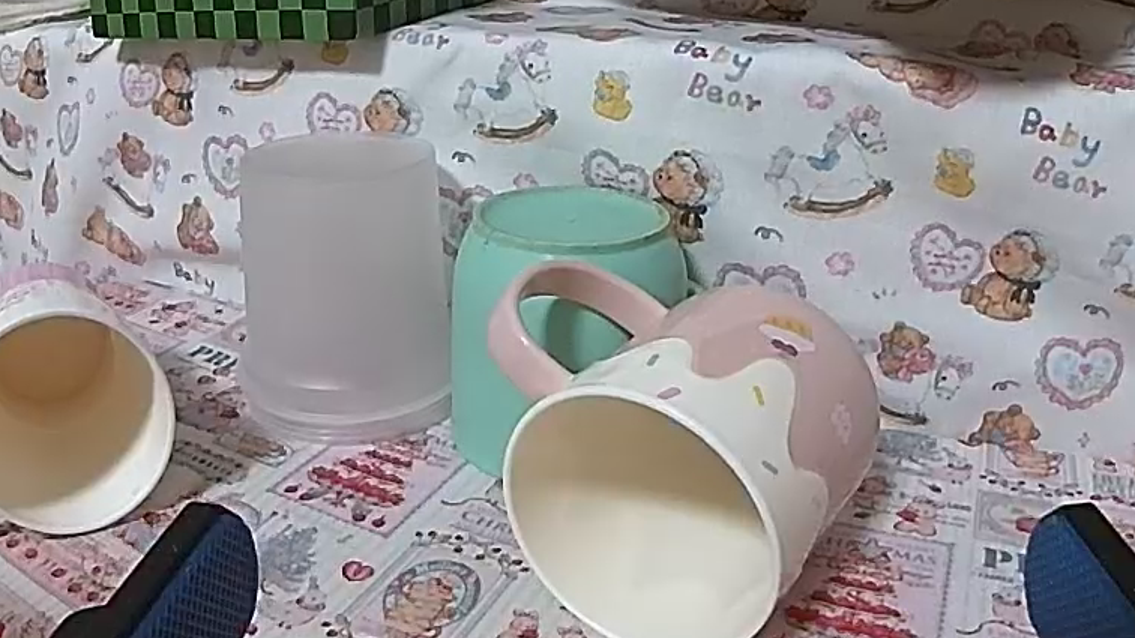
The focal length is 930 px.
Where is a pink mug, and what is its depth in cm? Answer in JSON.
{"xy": [673, 479], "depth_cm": 28.2}
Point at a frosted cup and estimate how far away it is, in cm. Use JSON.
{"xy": [347, 309], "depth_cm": 34.3}
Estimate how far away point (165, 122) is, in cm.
42.9
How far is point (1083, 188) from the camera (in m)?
0.308
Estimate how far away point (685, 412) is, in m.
0.214
